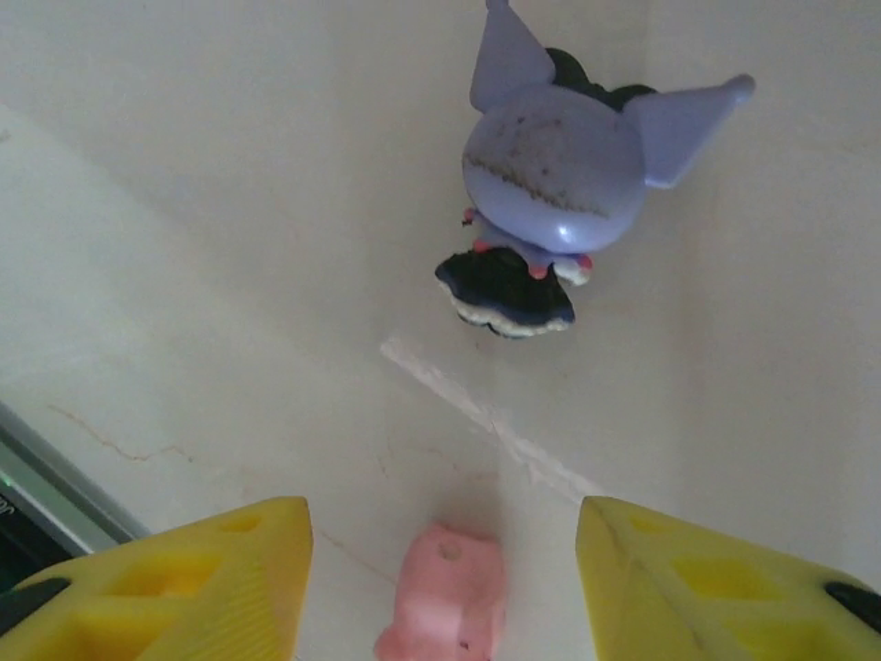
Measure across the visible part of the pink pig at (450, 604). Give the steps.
Physical size ≈ 3.2 cm
Opposite edges: (396, 588), (503, 620)
Size in the image = √((503 − 396)² + (620 − 588)²) = 112 px
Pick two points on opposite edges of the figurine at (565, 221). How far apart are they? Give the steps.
Physical size ≈ 5.0 cm
Opposite edges: (530, 335), (606, 90)
Size in the image = √((606 − 530)² + (335 − 90)²) = 257 px
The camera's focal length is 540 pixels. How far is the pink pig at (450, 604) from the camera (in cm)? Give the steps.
Distance = focal length × physical size ÷ size in the image = 540 × 3.2 ÷ 112 = 15.4 cm
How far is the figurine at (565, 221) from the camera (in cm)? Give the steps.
Distance = focal length × physical size ÷ size in the image = 540 × 5.0 ÷ 257 = 10.5 cm
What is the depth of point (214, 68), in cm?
15.2
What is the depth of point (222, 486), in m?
0.19
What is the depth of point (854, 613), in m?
0.06
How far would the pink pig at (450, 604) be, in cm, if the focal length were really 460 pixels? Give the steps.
Distance = focal length × physical size ÷ size in the image = 460 × 3.2 ÷ 112 = 13.1 cm
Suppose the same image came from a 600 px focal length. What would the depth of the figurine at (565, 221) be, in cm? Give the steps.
Distance = focal length × physical size ÷ size in the image = 600 × 5.0 ÷ 257 = 11.7 cm
